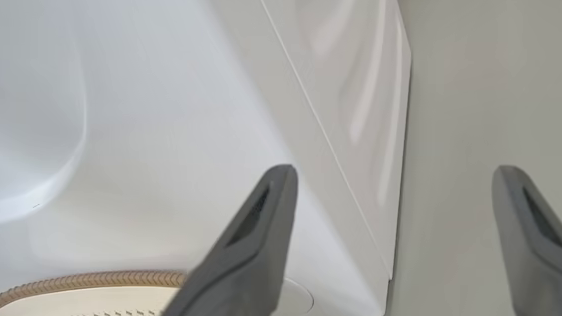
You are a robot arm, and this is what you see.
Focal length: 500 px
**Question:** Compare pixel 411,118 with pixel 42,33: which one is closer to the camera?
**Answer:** Pixel 42,33.

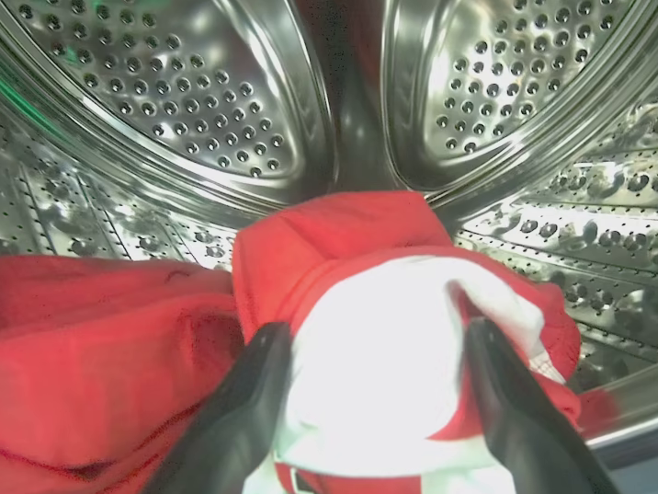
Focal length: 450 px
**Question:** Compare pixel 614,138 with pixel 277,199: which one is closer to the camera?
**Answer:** Pixel 614,138.

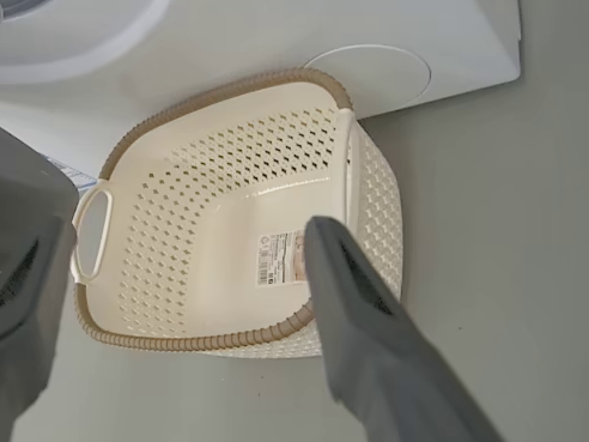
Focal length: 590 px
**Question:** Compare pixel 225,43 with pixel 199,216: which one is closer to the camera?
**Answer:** Pixel 225,43.

